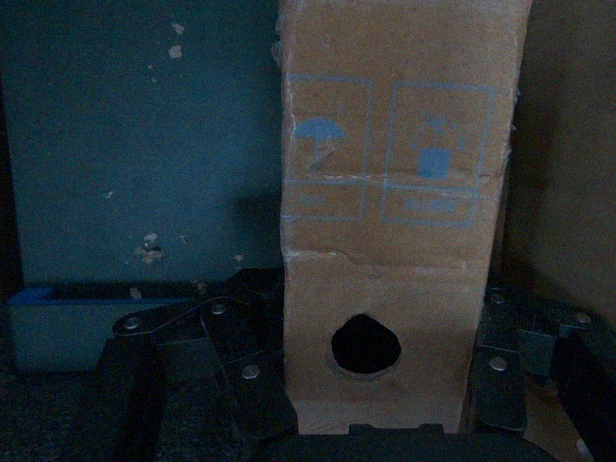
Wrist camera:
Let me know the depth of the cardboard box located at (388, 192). About 95 mm
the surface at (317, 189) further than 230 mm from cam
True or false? False
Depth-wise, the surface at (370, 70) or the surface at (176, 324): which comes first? The surface at (370, 70)
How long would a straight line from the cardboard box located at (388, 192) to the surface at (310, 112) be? About 25 mm
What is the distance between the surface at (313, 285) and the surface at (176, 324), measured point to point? About 38 mm
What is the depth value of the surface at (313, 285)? About 103 mm
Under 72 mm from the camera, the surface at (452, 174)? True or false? False
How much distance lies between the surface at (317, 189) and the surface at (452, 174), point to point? About 31 mm
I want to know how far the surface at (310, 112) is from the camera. About 92 mm
